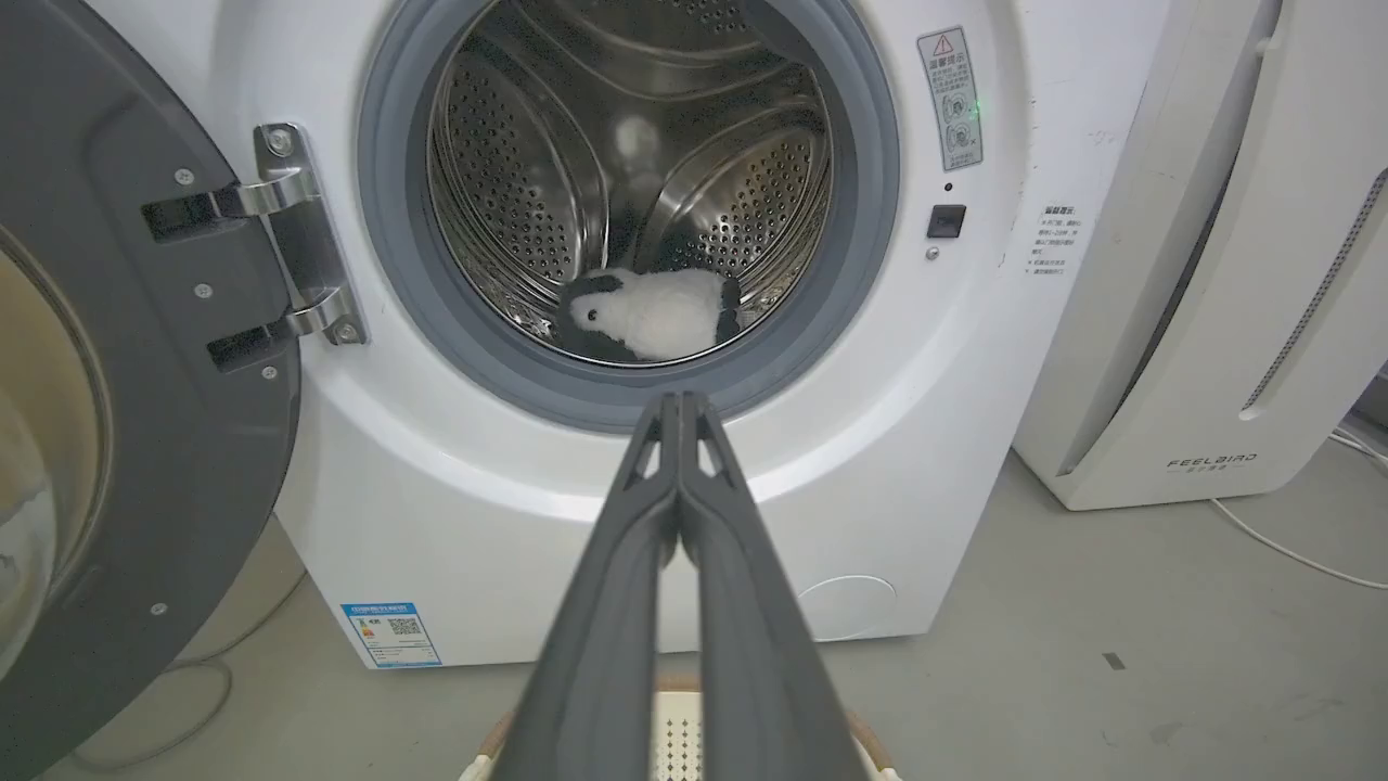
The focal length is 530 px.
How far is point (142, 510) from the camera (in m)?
0.277
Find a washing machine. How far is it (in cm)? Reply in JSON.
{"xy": [325, 180], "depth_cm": 31.4}
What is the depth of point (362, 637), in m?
0.515
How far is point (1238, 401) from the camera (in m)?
0.639
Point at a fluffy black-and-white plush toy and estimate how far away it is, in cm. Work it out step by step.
Position in the image: (657, 316)
Endpoints: (557, 313), (736, 316)
Span in the image = √((736 - 557)² + (316 - 313)²) = 179 px
True span ≈ 20.7 cm
Depth = focal length · true span / span in the image = 530 · 20.7 / 179 = 61.3 cm
